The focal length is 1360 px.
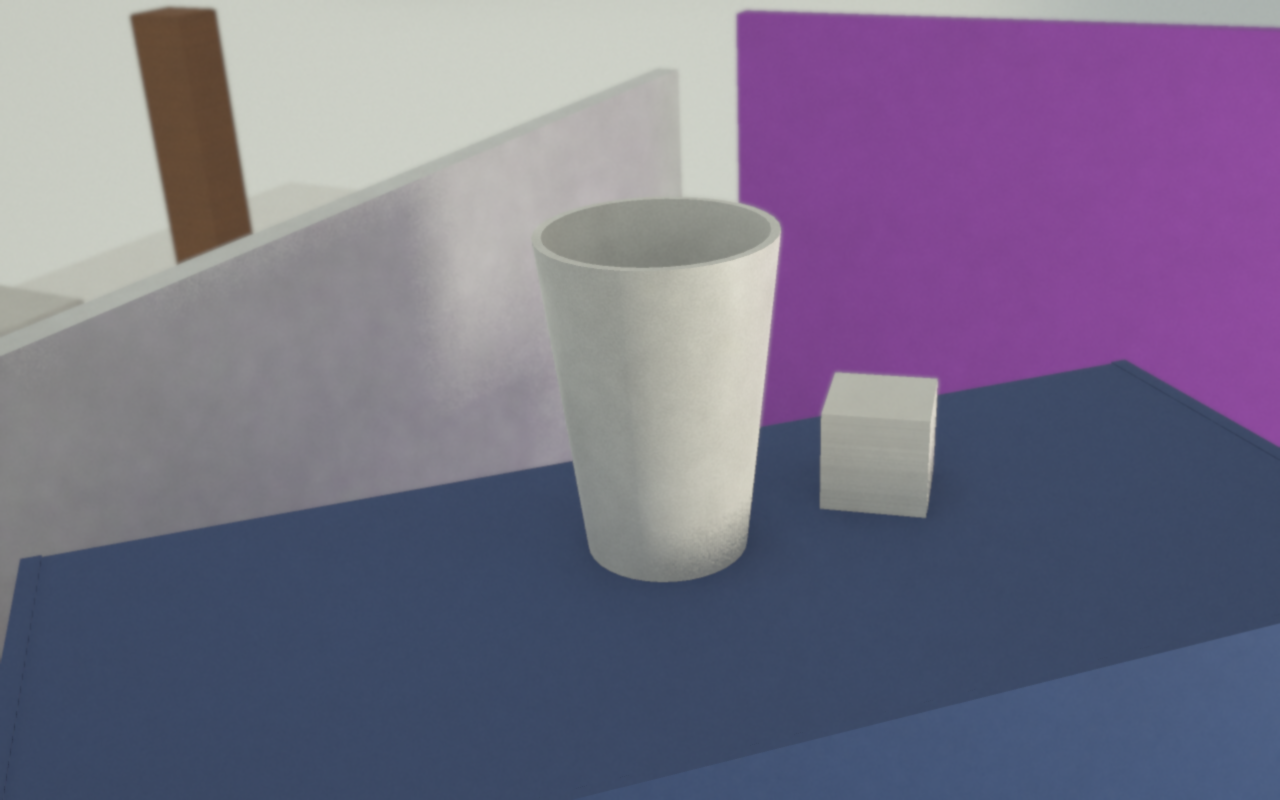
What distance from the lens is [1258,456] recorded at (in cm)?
51.4

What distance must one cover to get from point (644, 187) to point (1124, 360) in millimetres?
580

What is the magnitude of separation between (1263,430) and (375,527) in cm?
76.1

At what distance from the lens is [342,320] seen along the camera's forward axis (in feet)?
2.630

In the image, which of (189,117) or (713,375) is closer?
(713,375)

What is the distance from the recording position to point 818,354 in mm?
1159

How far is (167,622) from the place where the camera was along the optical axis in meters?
0.441

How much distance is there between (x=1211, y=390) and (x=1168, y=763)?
2.164ft

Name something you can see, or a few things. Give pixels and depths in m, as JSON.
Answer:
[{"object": "block", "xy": [878, 444], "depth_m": 0.475}]

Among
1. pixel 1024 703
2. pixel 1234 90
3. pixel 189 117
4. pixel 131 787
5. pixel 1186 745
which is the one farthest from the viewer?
pixel 189 117

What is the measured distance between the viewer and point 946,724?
38.6 centimetres

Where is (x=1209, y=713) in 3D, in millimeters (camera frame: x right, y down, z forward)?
(175, 97, 420)

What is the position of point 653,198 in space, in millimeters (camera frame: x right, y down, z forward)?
(5, -69, 463)

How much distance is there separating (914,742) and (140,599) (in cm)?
25.6

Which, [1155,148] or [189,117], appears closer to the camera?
[1155,148]

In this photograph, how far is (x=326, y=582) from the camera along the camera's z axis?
45.9 cm

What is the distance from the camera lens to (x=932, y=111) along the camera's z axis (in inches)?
40.67

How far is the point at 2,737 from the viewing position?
1.274 ft
